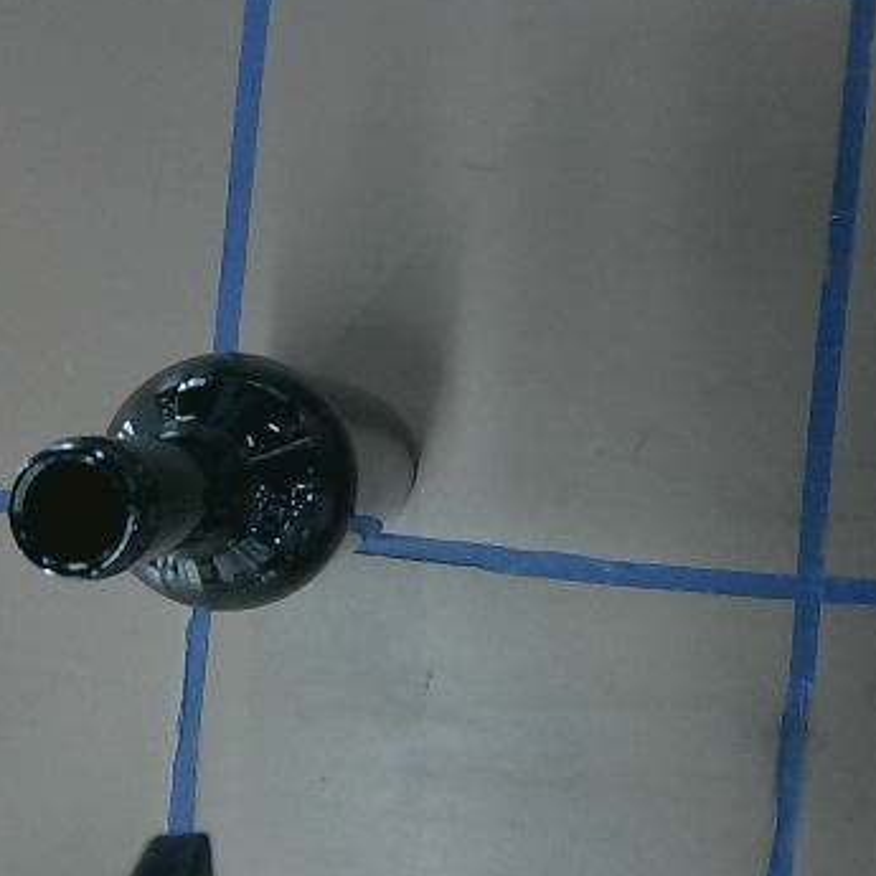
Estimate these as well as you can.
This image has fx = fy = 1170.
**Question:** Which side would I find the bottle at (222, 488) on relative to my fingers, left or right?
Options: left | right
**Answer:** left

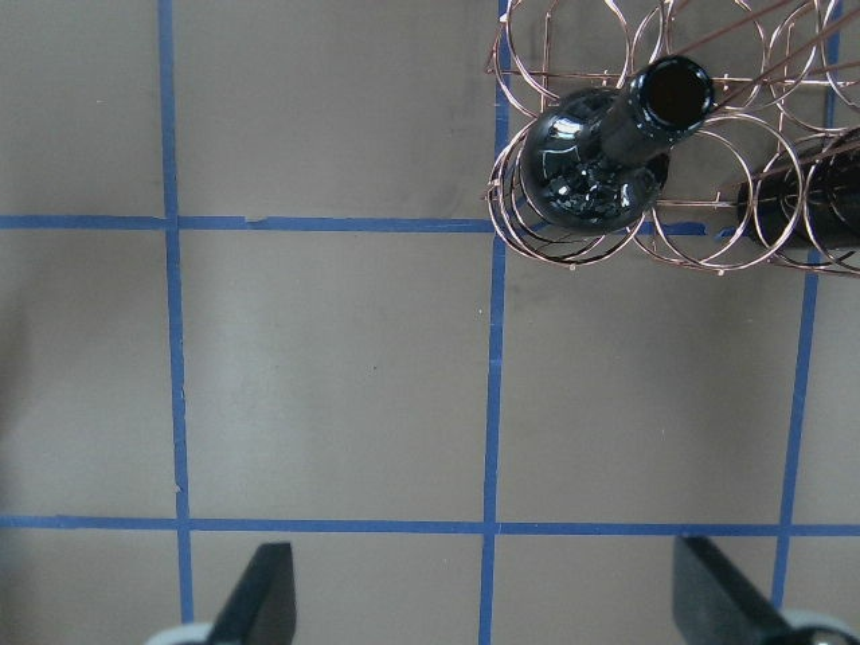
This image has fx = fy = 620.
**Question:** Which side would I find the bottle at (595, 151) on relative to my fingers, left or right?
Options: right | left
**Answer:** right

